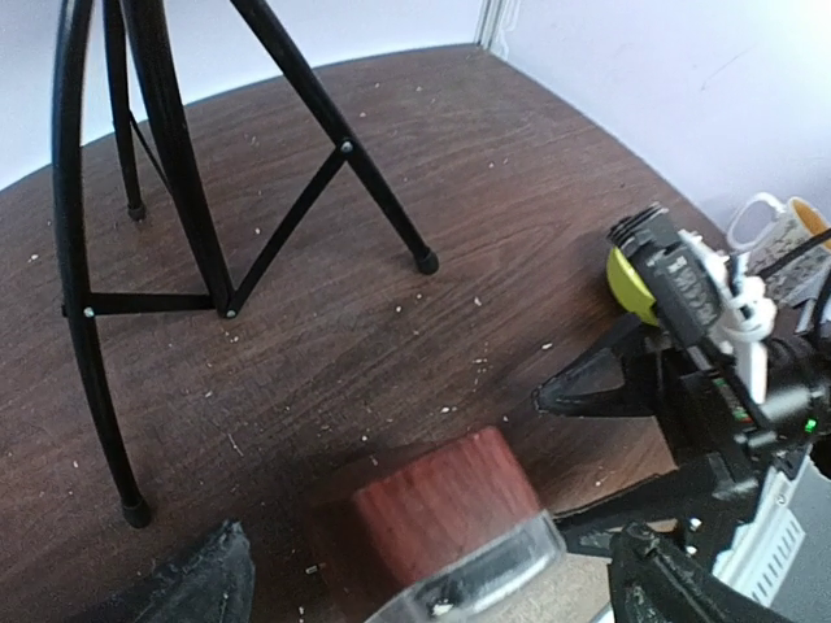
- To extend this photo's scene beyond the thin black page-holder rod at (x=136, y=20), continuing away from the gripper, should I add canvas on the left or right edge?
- Left.
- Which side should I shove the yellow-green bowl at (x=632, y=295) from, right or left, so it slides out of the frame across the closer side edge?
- Left.
